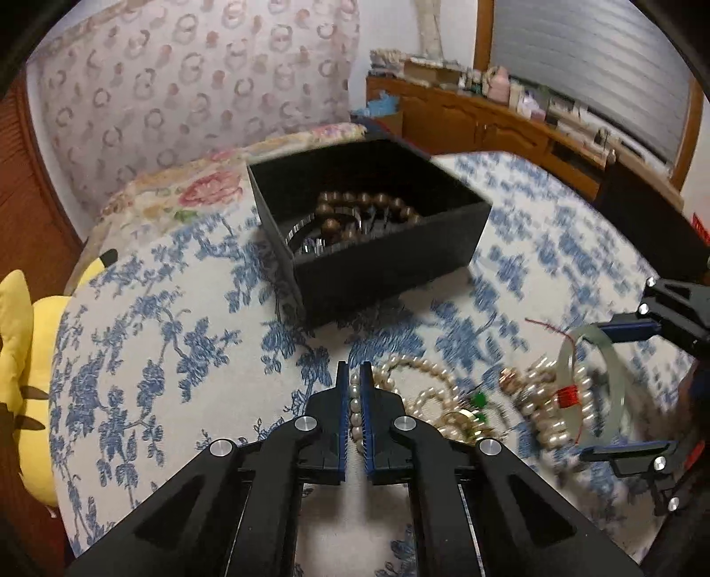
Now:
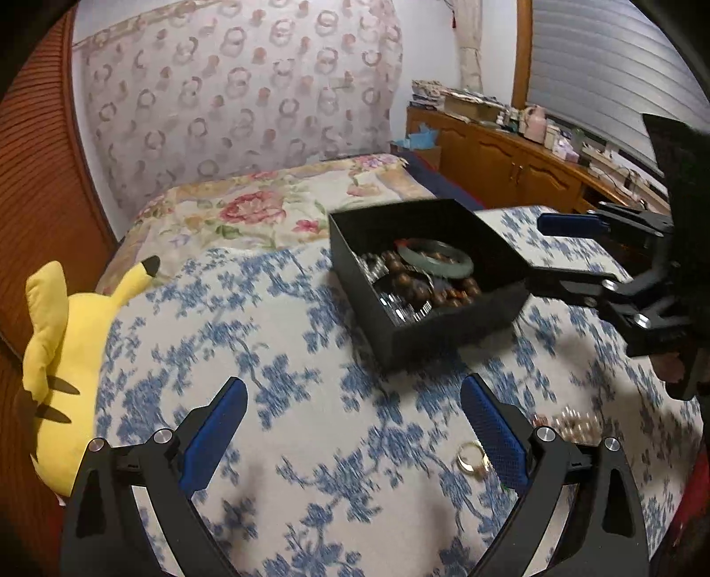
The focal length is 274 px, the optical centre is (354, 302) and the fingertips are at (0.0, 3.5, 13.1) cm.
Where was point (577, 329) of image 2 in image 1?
[547, 270]
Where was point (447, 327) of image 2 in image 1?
[368, 259]
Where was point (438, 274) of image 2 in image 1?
[370, 212]
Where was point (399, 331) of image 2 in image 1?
[300, 266]
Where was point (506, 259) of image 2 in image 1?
[449, 189]
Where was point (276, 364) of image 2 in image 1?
[197, 329]
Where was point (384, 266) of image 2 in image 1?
[312, 214]
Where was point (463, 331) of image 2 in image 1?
[395, 267]
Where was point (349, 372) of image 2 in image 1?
[270, 329]
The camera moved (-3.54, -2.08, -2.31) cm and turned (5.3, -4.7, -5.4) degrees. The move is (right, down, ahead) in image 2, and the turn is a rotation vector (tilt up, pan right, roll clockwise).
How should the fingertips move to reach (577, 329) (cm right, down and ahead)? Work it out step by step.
Same point in image 1: (547, 270)
Lens distortion: too large to triangulate
Estimated depth ≈ 20.3 cm
Right of the camera ≈ 22.0 cm
Down from the camera ≈ 2.7 cm
From the fingertips = (right, down, depth) - fingertips = (22.0, 2.7, 20.3) - (0.0, 3.5, 13.1) = (22.0, -0.8, 7.2) cm
Would closing now pinch that exact spot? no
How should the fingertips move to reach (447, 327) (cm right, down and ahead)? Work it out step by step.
Same point in image 1: (368, 259)
Lens distortion: small
Corrected for the turn = (368, 259) rotated by (-5.3, 4.7, 5.4) degrees = (393, 287)
Shift in x = 393 - 447 = -54 px
Pixels from centre = 393 - 354 = 39 px
Depth = (focal length * move right - pixels from centre * move ahead) / shift = (274 * (-3.54) - 39 * (-2.31)) / (-54) = (-969.96 - (-90.09)) / (-54) = -879.87 / (-54) = 16.3 cm
Right of the camera ≈ 5.7 cm
Down from the camera ≈ 1.6 cm
From the fingertips = (right, down, depth) - fingertips = (5.7, 1.6, 16.3) - (0.0, 3.5, 13.1) = (5.7, -1.9, 3.2) cm
Would closing now pinch that exact spot? no
